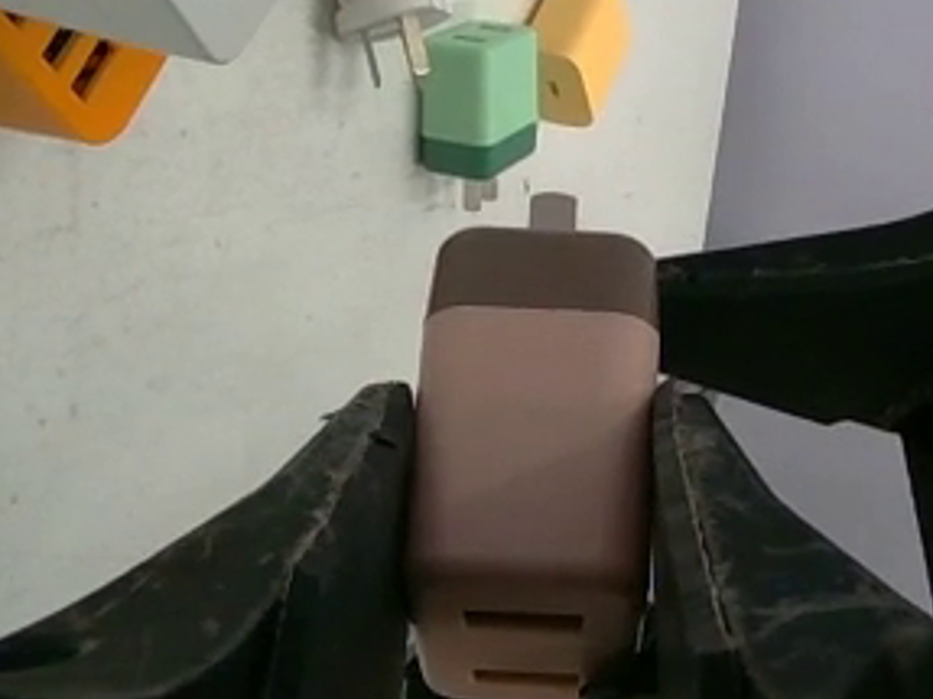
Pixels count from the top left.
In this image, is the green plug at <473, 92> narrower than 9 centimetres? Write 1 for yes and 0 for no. 1
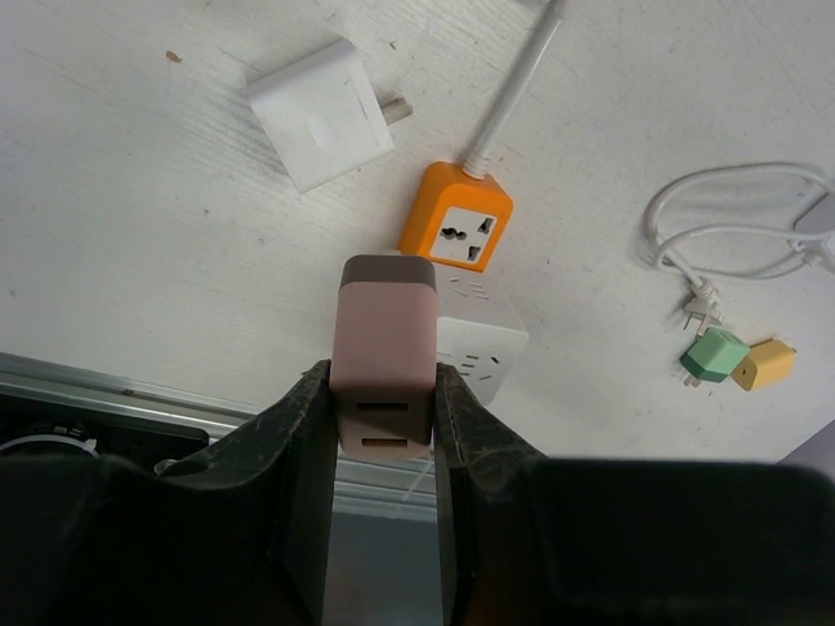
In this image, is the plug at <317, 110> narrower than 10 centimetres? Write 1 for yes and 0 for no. 1
